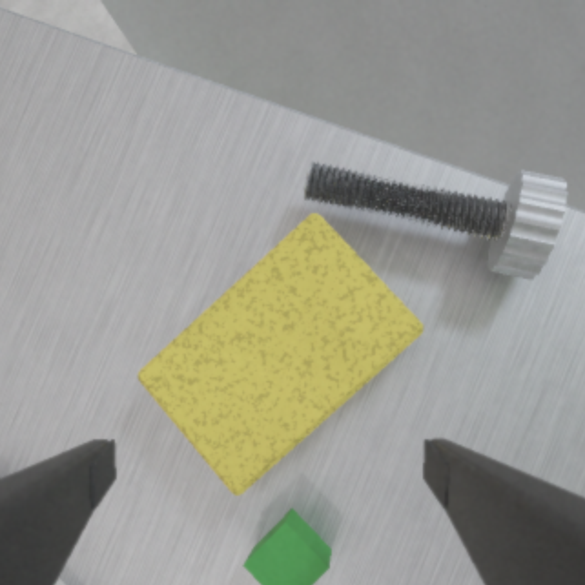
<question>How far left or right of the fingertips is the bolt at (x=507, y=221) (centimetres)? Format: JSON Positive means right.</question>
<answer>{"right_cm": 8.7}</answer>
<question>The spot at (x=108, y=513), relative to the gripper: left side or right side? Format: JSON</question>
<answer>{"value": "left"}</answer>
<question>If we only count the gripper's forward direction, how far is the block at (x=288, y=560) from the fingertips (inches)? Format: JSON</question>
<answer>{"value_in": 1.6}</answer>
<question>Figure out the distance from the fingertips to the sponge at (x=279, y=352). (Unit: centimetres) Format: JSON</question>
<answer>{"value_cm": 5.8}</answer>
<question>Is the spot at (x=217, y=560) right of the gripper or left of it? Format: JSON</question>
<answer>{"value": "left"}</answer>
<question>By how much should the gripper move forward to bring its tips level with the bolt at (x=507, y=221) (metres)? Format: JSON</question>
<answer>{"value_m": 0.053}</answer>
